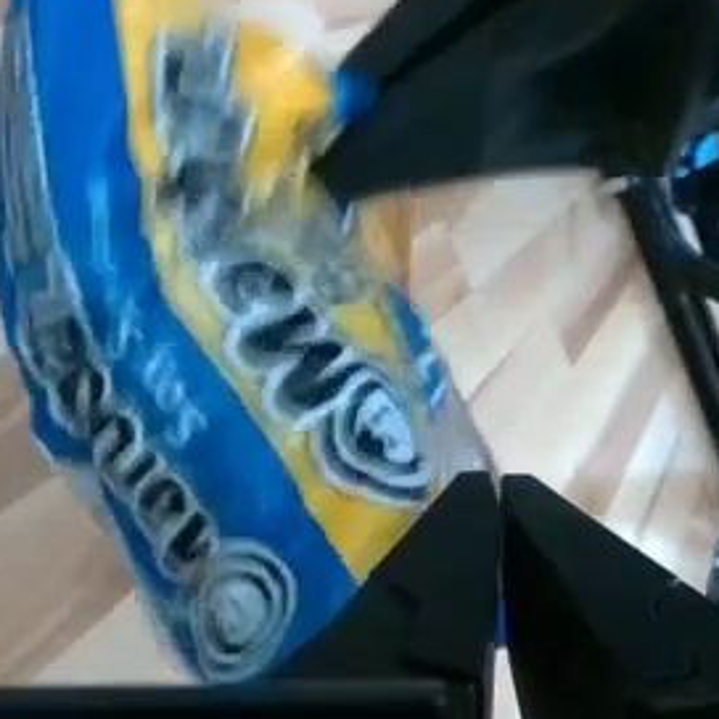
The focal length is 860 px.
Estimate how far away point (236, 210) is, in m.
0.132
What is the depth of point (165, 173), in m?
0.128
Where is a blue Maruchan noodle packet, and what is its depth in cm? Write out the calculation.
Position in the image: (255, 432)
Opposite edges: (8, 335), (337, 212)
Size in pixels = √((337 - 8)² + (335 - 212)²) = 351 px
Physical size ≈ 5.4 cm
Distance = focal length × physical size / size in pixels = 860 × 5.4 / 351 = 13.2 cm
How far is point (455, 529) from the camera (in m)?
0.087
